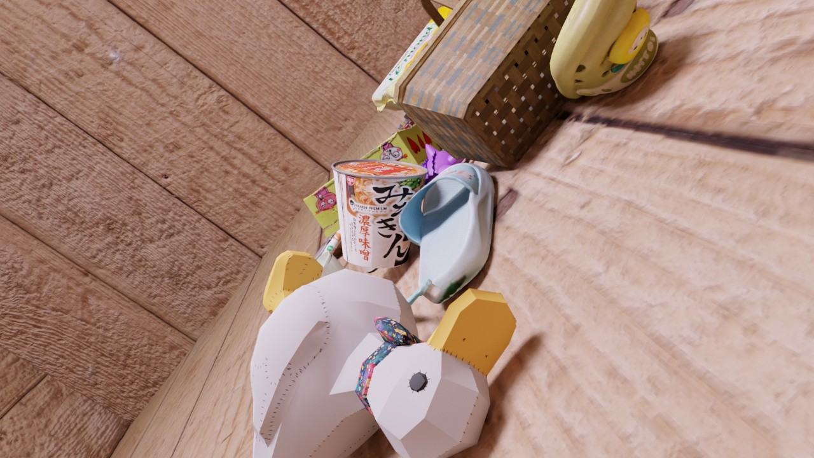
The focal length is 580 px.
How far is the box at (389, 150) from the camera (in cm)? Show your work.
Endpoints: (314, 217), (427, 134)
Actual size ≈ 23.4 cm
Size in the image = √((427 − 314)² + (217 − 134)²) = 140 px
Depth = focal length × actual size ÷ size in the image = 580 × 23.4 ÷ 140 = 96.9 cm
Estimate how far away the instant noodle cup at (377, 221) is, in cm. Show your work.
Endpoints: (379, 159), (379, 269)
Actual size ≈ 14.2 cm
Size in the image = 269 − 159 = 110 px
Depth = focal length × actual size ÷ size in the image = 580 × 14.2 ÷ 110 = 74.9 cm
